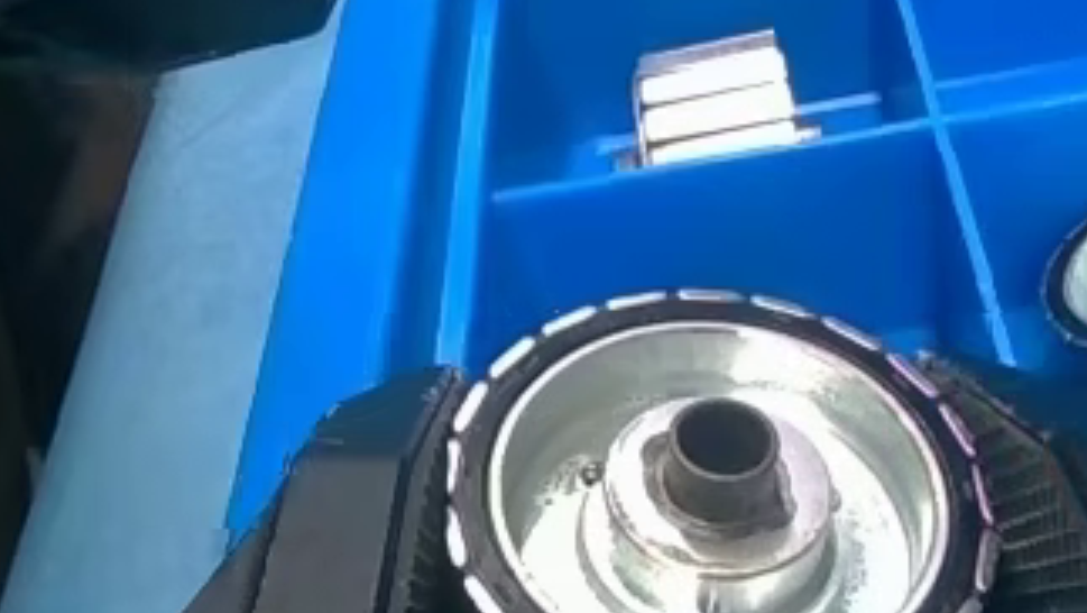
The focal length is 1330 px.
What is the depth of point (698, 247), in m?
0.169
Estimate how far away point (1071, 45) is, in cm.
20.2
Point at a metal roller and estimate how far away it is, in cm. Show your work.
Position in the image: (728, 547)
Endpoints: (459, 587), (987, 587)
Size in the image = 987 - 459 = 528 px
Actual size ~ 3.1 cm
Depth = focal length * actual size / size in the image = 1330 * 3.1 / 528 = 7.8 cm
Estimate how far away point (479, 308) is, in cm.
14.7
